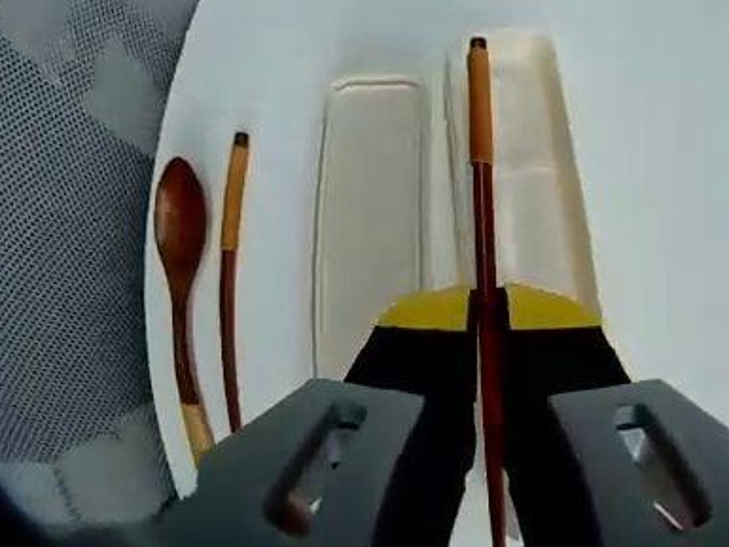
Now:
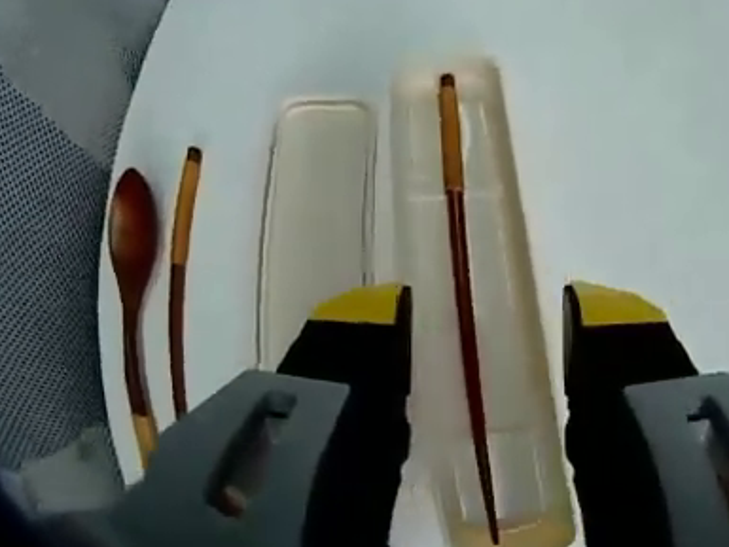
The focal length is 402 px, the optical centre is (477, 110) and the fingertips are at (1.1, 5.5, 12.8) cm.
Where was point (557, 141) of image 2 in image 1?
[609, 117]
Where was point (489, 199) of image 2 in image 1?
[544, 179]
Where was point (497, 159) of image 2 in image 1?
[551, 137]
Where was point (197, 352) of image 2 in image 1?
[248, 337]
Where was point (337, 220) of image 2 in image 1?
[393, 200]
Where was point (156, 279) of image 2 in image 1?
[205, 266]
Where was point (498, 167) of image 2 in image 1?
[553, 145]
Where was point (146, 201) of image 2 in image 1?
[193, 189]
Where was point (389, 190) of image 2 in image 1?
[444, 169]
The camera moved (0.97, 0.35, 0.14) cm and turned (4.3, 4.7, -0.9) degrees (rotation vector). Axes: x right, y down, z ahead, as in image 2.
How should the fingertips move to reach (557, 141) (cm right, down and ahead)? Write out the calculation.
In image 1: (609, 117)
Lens distortion: too large to triangulate
Estimated depth ≈ 20.5 cm
Right of the camera = (x - centre x) × depth / focal length = (557 - 477) × 20.5 / 402 = 4.1 cm
Down from the camera = (y - centre y) × depth / focal length = (141 - 110) × 20.5 / 402 = 1.6 cm
From the fingertips = (right, down, depth) - fingertips = (4.1, 1.6, 20.5) - (1.1, 5.5, 12.8) = (3.0, -3.9, 7.7) cm
Is that point where the fingertips would close? no
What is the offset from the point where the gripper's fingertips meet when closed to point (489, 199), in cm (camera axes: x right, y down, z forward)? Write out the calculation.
In image 1: (544, 179)
Lens distortion: small
Corrected for the turn = (544, 179) rotated by (-4.3, -4.7, 0.9) degrees = (510, 210)
Parallax in x = 510 - 489 = 21 px
Pixels from centre = 510 - 477 = 33 px
Depth = (focal length × move right - pixels from centre × move ahead) / parallax = (402 × 0.97 - 33 × 0.14) / 21 = (389.94 - 4.62) / 21 = 385.32 / 21 = 18.3 cm
Right of the camera = (x - centre x) × depth / focal length = (489 - 477) × 18.3 / 402 = 0.5 cm
Down from the camera = (y - centre y) × depth / focal length = (199 - 110) × 18.3 / 402 = 4.1 cm
From the fingertips = (right, down, depth) - fingertips = (0.5, 4.1, 18.3) - (1.1, 5.5, 12.8) = (-0.6, -1.4, 5.5) cm
Is that point where the fingertips would close? no
